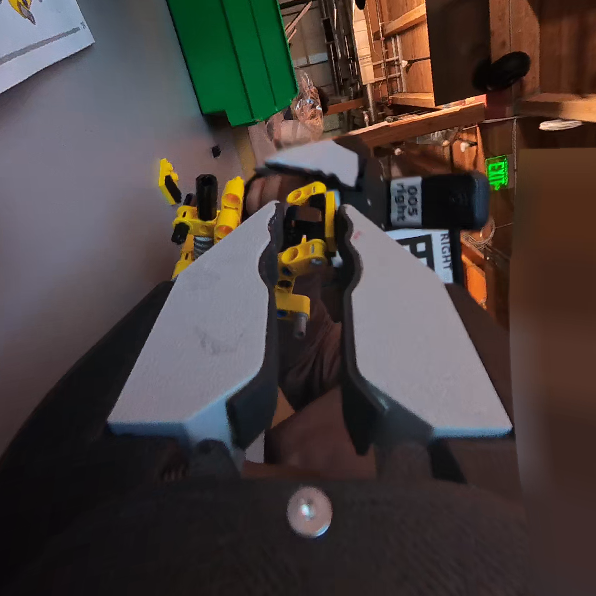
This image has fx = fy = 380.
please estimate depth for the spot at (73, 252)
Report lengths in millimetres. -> I'd estimate 125 millimetres.
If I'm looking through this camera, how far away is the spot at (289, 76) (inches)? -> Close to 13.9 inches.
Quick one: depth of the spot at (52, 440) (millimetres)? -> Its depth is about 67 millimetres.
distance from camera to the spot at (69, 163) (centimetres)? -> 13.1 centimetres, roughly.
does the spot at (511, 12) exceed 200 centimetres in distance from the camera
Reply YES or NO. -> YES
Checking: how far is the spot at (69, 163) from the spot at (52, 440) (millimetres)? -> It's about 102 millimetres.
